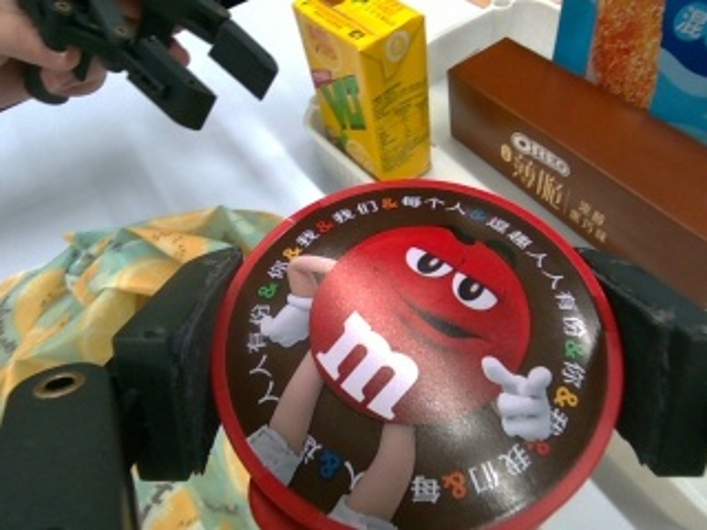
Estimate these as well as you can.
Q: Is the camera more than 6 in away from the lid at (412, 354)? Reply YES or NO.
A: NO.
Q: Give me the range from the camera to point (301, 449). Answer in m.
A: 0.073
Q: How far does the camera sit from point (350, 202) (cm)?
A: 9.8
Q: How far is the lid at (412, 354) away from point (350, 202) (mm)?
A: 35
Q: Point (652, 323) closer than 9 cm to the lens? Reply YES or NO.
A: YES.
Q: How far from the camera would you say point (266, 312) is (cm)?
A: 8.6
